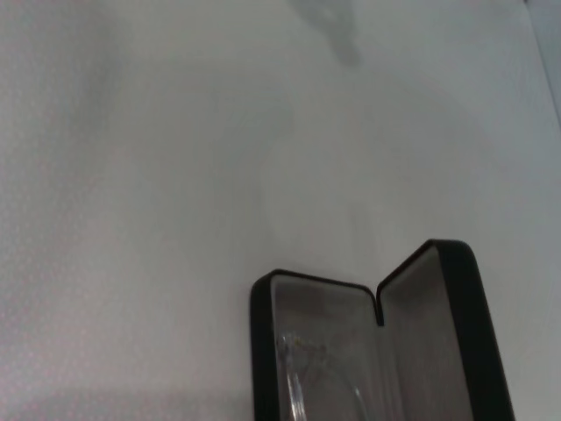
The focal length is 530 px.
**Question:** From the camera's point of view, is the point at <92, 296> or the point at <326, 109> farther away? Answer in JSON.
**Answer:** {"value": "point at <326, 109>"}

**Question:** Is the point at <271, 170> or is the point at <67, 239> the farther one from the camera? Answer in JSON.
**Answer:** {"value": "point at <271, 170>"}

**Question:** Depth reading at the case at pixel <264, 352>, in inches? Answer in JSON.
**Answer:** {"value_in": 7.7}

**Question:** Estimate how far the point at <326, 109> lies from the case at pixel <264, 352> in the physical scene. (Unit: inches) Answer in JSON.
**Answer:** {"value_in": 5.7}

